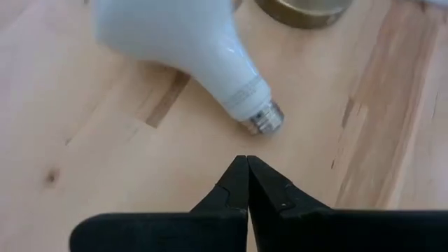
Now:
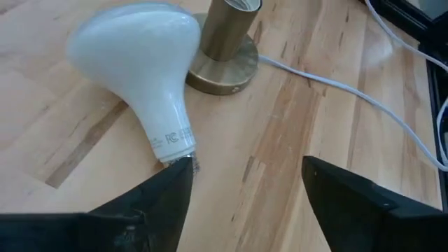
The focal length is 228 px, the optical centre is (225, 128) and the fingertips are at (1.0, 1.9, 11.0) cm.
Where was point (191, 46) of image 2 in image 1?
out of view
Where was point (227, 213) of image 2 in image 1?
[326, 161]
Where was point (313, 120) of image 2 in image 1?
[429, 54]
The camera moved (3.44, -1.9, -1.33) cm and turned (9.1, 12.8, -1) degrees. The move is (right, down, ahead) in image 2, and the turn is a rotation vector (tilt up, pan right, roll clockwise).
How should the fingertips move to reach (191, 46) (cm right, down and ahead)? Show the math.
Same point in image 1: out of view, so can't triangulate
Depth: about 15.8 cm
Right of the camera = (x - centre x) * depth / focal length = (191 - 225) * 15.8 / 228 = -2.4 cm
Down from the camera = (y - centre y) * depth / focal length = (46 - 128) * 15.8 / 228 = -5.7 cm
Offset = (right, down, depth) - fingertips = (-2.4, -5.7, 15.8) - (1.0, 1.9, 11.0) = (-3.4, -7.6, 4.8) cm
Between the fingers? no
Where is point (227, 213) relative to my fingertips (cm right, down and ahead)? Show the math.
Same point in image 1: (326, 161)
Lens distortion: small
With the camera's turn undone = (326, 161) rotated by (-9.1, -12.8, 1) degrees = (271, 197)
Parallax in x = 271 - 227 = 44 px
Pixels from centre = 271 - 225 = 46 px
Depth = (focal length * move right - pixels from centre * move ahead) / parallax = (228 * 3.44 - 46 * (-1.33)) / 44 = (784.32 - (-61.18)) / 44 = 845.5 / 44 = 19.2 cm
Right of the camera: about 0.1 cm
Down from the camera: about 7.3 cm
Offset = (right, down, depth) - fingertips = (0.1, 7.3, 19.2) - (1.0, 1.9, 11.0) = (-0.9, 5.4, 8.2) cm
Between the fingers? no
